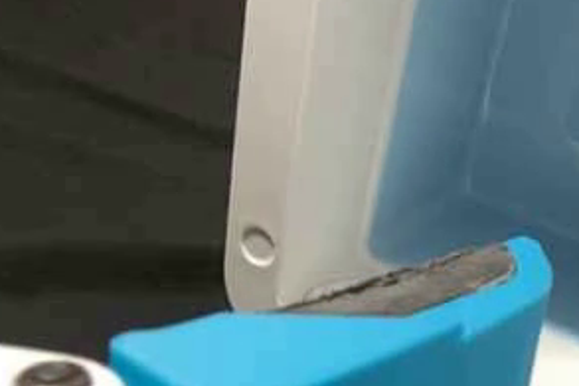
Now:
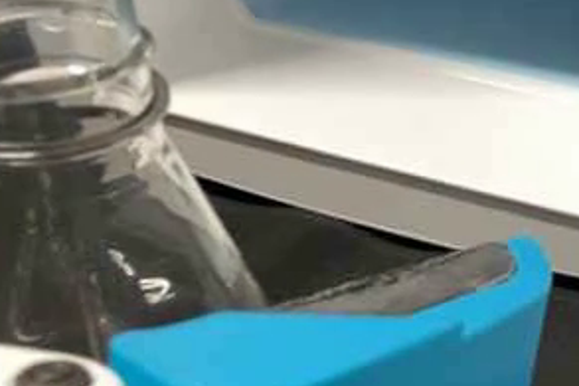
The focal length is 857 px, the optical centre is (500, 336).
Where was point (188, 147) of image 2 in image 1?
hidden
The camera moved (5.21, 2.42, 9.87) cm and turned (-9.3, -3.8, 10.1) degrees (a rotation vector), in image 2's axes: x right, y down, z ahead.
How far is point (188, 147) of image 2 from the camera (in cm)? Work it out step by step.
Same point in image 1: hidden, so can't triangulate
Estimated depth ≈ 31.1 cm
